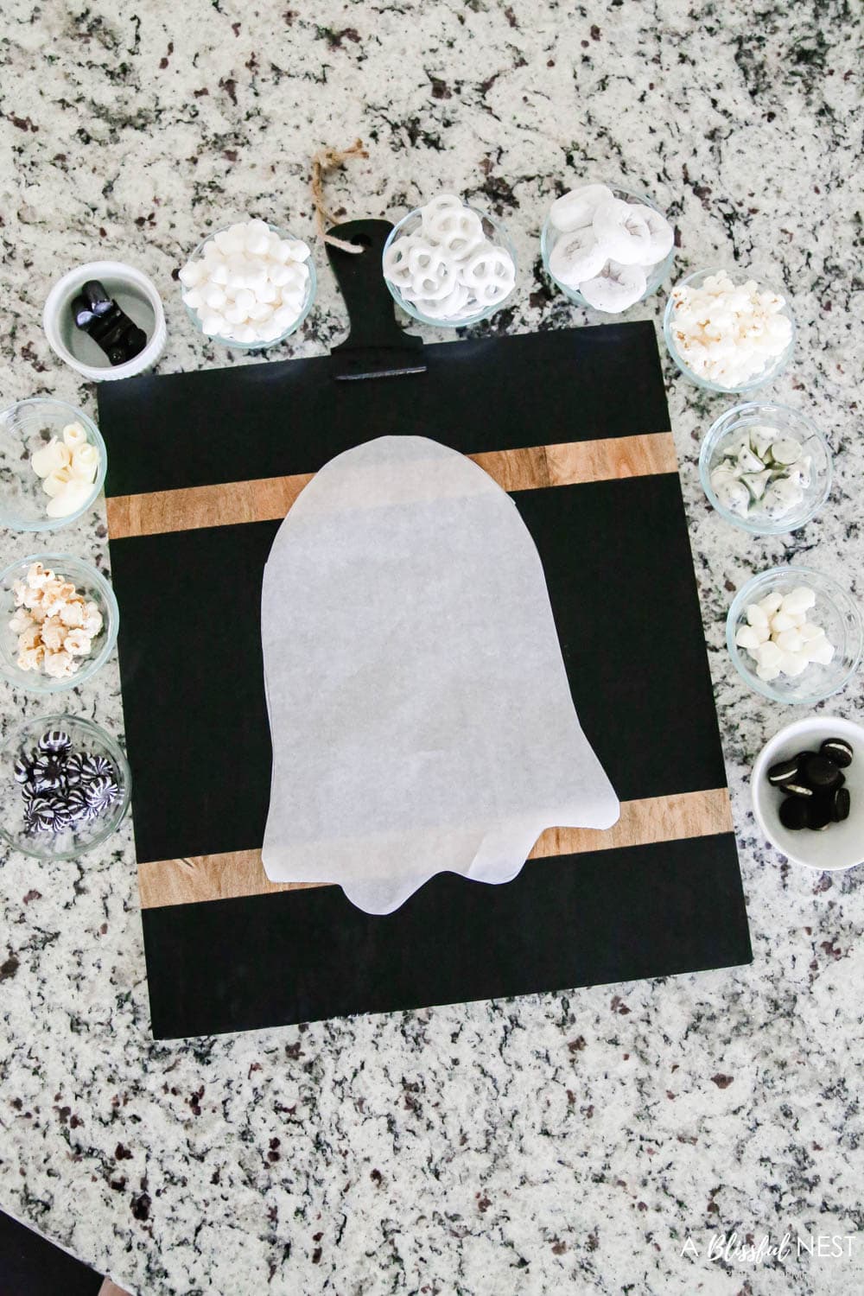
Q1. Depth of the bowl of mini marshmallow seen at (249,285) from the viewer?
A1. 89.9 centimeters

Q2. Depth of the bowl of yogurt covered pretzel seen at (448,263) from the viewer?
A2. 90.2 centimeters

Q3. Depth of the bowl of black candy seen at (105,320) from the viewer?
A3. 92.1 centimeters

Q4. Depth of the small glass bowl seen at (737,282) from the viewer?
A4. 95.3 centimeters

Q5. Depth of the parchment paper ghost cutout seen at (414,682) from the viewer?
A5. 92.7 centimeters

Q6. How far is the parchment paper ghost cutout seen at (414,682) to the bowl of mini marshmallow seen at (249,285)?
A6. 29.0 centimeters

